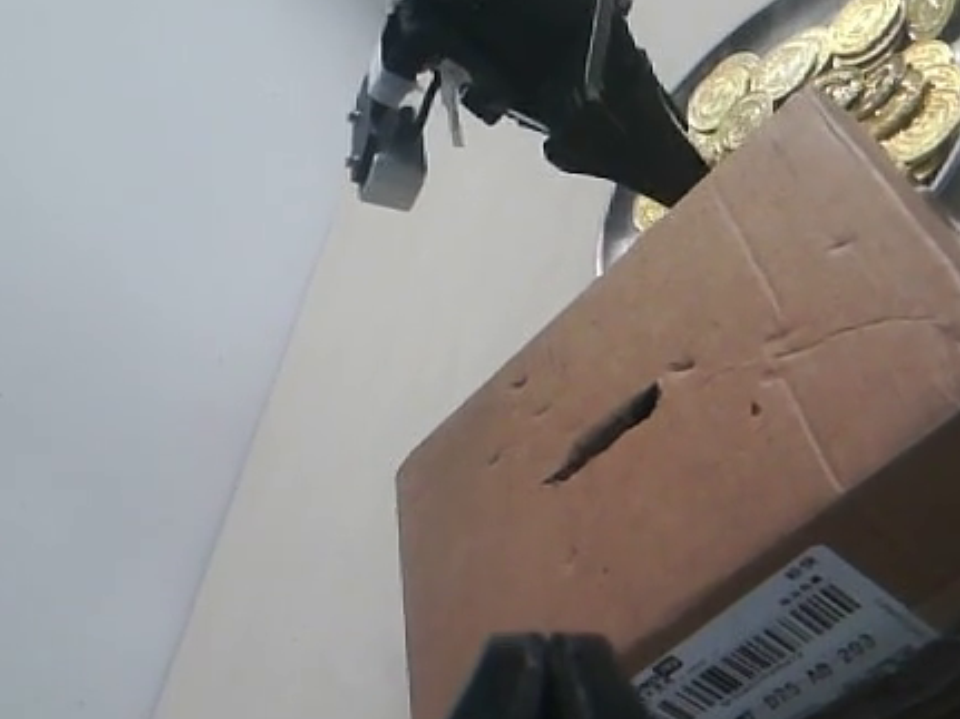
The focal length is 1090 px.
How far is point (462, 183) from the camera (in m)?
0.73
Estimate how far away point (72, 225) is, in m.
0.73
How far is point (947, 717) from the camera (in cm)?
31.3
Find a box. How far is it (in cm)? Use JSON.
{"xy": [800, 459], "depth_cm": 25.5}
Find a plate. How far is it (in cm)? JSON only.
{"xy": [809, 3], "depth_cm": 51.5}
